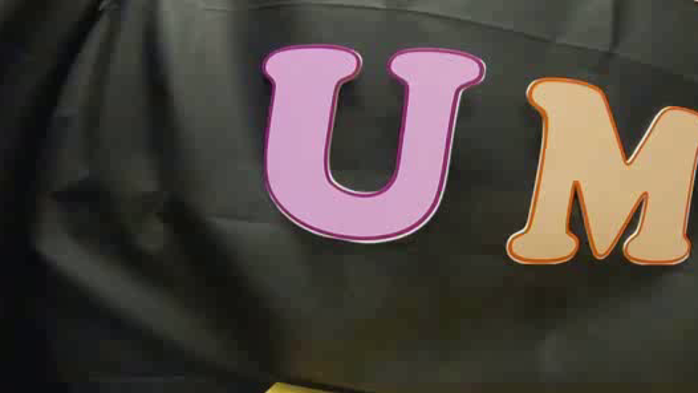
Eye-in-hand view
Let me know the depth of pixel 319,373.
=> From the look of it, pixel 319,373 is 0.60 meters from the camera.
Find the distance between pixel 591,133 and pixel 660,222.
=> The straight-line distance between pixel 591,133 and pixel 660,222 is 0.18 meters.
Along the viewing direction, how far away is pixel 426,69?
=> The depth of pixel 426,69 is 0.53 meters.
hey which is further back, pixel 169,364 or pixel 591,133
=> Ranking pixel 169,364 and pixel 591,133 by depth, the farther comes out as pixel 169,364.
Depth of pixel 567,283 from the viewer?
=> Seen from the camera, pixel 567,283 lies at a depth of 0.51 meters.
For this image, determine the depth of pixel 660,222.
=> Pixel 660,222 is at a depth of 0.47 meters.
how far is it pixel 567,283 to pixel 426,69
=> Pixel 426,69 lies at a distance from pixel 567,283 of about 0.38 meters.
